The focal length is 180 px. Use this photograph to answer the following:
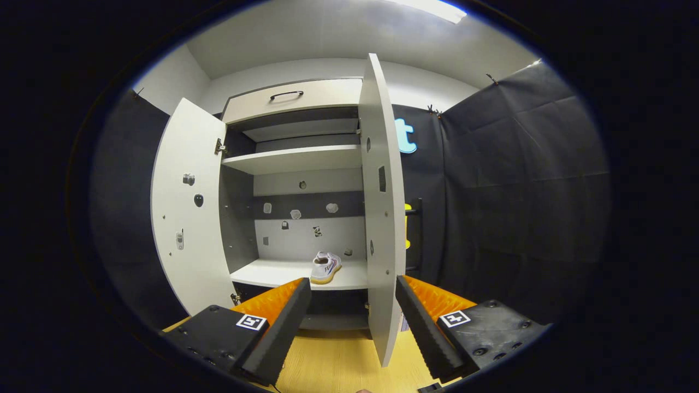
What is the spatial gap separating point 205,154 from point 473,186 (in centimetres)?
119.1

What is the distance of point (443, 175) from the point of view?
3.338 ft

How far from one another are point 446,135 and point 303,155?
101.4 centimetres

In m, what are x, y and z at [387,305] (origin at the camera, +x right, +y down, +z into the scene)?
(0.058, 0.185, 0.223)

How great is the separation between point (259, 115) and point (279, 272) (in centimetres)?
62.5

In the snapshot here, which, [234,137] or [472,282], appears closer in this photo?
[234,137]

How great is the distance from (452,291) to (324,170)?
3.583 ft

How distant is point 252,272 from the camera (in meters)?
0.513

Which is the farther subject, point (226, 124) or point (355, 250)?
point (355, 250)

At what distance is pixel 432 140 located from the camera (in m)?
1.046

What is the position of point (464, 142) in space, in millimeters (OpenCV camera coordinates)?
(694, -400, 843)

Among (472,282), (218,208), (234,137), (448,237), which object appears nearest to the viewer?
(218,208)

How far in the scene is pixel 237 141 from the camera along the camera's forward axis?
0.552 m

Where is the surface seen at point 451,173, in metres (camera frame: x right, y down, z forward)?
(0.640, -0.195, 0.971)

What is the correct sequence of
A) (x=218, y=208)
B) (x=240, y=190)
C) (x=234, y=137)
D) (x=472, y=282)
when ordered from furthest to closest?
(x=472, y=282), (x=240, y=190), (x=234, y=137), (x=218, y=208)

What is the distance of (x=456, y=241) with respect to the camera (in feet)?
2.907

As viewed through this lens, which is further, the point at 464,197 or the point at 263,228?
the point at 464,197

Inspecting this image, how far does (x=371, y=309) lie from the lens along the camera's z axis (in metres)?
0.393

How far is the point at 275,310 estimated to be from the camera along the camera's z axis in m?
0.083

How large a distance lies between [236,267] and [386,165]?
0.640 meters

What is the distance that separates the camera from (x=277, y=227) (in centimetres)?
73.1

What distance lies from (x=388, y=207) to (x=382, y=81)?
23.0cm

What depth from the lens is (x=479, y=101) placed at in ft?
2.115
